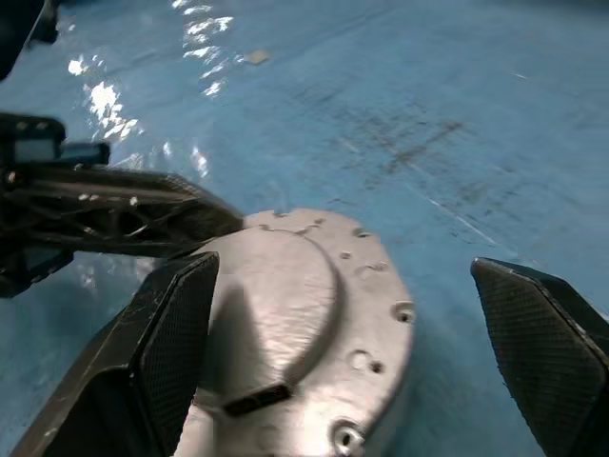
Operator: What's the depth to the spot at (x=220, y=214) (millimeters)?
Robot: About 124 mm
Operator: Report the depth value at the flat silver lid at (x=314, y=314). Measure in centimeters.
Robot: About 9 cm
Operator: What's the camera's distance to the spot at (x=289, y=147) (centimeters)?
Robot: About 23 cm
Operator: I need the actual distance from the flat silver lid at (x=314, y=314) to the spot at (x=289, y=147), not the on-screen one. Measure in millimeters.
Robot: About 156 mm
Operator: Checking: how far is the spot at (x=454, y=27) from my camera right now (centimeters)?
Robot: About 31 cm
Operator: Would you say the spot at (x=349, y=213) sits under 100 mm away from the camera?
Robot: No
